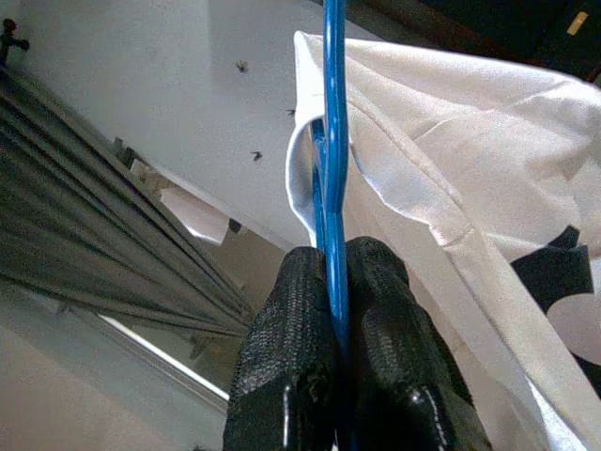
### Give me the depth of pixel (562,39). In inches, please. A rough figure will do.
Around 34in

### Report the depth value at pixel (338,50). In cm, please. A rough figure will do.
Around 8cm

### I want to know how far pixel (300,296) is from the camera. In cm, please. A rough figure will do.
Around 7cm

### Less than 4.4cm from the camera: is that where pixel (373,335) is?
No

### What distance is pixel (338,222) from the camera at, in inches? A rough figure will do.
Around 3in

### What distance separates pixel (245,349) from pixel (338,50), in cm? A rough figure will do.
Around 6cm

